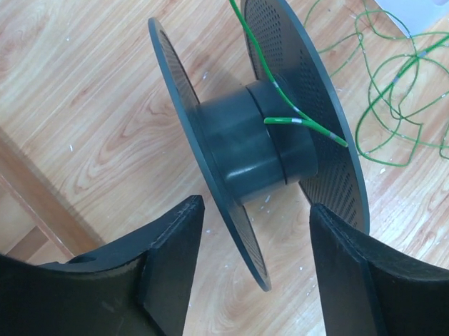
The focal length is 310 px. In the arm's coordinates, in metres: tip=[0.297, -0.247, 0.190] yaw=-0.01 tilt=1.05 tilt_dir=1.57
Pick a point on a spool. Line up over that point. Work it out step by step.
Spool: pixel (249, 136)
Spot straight below the gripper: (261, 214)
Gap right in the picture ≈ -0.005 m
Gap up in the picture ≈ 0.044 m
Picture right, in the arm's axes = (cos(yaw), sin(yaw)) = (cos(-0.01), sin(-0.01)) = (1.000, -0.010)
Picture up, in the arm's axes = (-sin(yaw), cos(yaw)) = (0.010, 1.000)
Move = gap right · picture right + gap up · picture up = -0.005 · (1.000, -0.010) + 0.044 · (0.010, 1.000) = (-0.005, 0.044) m
New position = tip + move = (0.297, -0.247) + (-0.005, 0.044) = (0.292, -0.203) m
Length of the move = √((-0.005)² + 0.044²) = 0.044 m
Lined up to begin with (within 0.02 m)? 0.044 ≥ 0.02, so no
